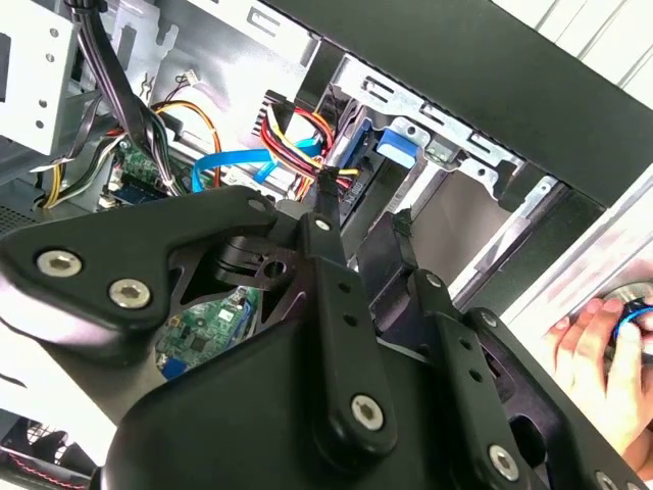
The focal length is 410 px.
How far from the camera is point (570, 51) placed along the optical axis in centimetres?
28.6

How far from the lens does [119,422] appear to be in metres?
0.060

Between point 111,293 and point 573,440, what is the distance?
0.308ft

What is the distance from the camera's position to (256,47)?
30.0 centimetres

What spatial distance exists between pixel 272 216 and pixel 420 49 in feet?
0.268

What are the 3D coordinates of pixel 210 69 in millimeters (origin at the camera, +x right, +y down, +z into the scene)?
(-88, -133, 310)

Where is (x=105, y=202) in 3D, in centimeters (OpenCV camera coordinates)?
(-18.2, -3.4, 33.5)

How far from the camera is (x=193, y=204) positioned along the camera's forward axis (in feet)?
0.315

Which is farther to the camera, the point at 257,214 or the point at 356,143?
the point at 356,143

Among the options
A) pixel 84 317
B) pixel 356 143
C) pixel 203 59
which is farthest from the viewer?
pixel 203 59

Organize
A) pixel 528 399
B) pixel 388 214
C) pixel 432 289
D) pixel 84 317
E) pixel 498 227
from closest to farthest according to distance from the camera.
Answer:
1. pixel 84 317
2. pixel 528 399
3. pixel 432 289
4. pixel 388 214
5. pixel 498 227

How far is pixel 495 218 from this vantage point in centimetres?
21.8

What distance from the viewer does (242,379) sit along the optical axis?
67 mm

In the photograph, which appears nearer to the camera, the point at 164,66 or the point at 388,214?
the point at 388,214

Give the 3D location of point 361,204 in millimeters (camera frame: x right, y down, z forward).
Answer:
(17, -18, 191)

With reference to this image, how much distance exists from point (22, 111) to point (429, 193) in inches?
10.74

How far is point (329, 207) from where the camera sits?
0.446ft

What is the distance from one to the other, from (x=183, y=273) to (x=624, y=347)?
37.8 cm

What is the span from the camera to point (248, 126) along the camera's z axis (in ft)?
1.079

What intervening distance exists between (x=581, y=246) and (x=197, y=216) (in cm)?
37.3

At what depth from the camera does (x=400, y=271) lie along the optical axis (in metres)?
0.126

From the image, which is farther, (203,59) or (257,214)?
(203,59)

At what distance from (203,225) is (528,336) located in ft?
1.359
